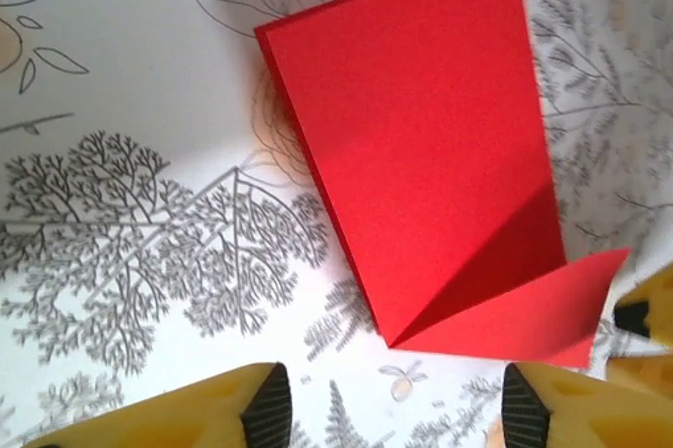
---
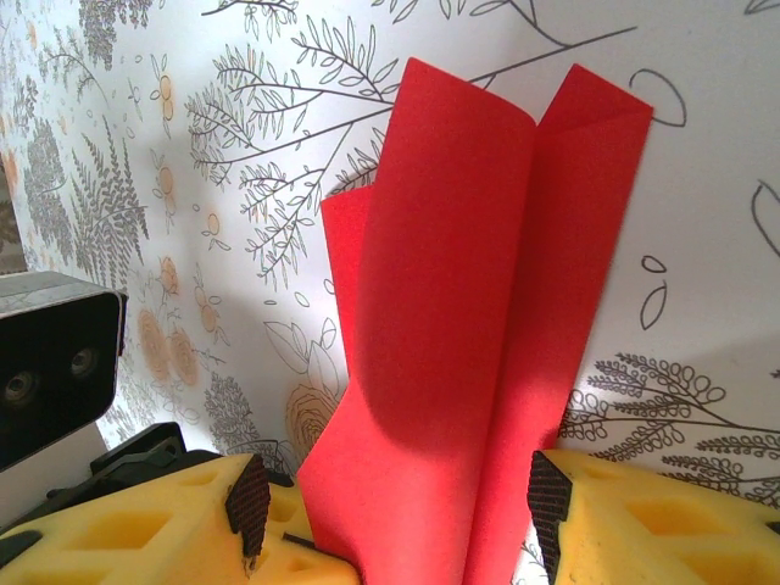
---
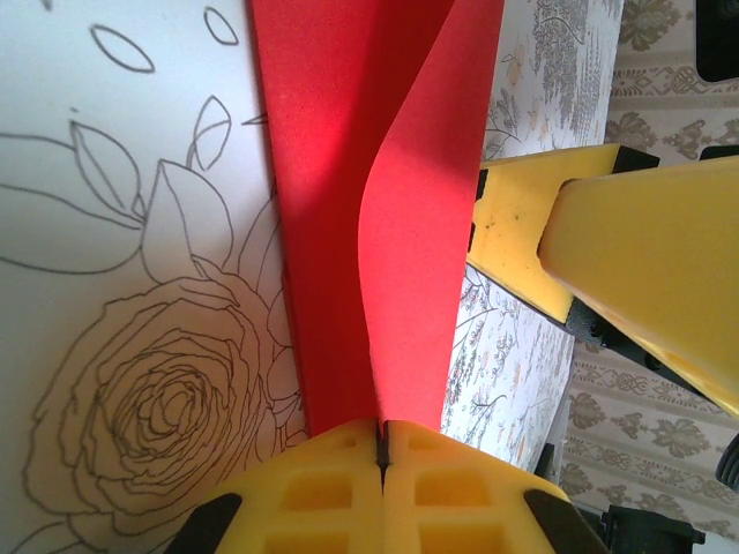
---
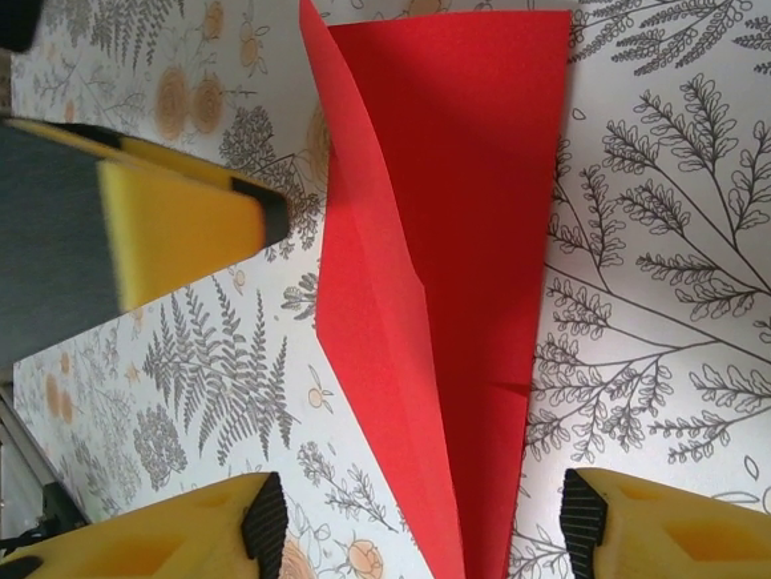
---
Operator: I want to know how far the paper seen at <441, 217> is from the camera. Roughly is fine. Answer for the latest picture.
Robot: 15 cm
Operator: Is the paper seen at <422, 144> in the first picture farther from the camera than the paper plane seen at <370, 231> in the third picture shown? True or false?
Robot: true
